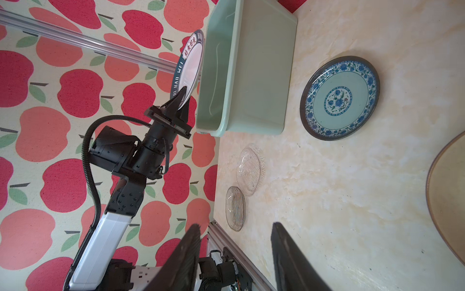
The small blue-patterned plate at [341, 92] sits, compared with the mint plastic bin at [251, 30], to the right in the photo.
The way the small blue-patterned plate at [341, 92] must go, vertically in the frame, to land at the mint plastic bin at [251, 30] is up.
